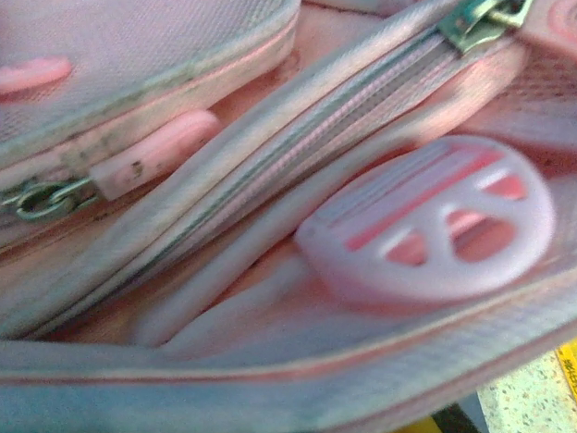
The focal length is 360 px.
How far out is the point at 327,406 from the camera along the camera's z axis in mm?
57

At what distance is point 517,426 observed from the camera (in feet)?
0.687

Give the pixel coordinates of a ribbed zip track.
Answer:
[299,143]

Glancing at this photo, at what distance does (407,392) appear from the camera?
0.055m

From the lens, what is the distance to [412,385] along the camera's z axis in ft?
0.180

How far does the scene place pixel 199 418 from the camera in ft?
0.189
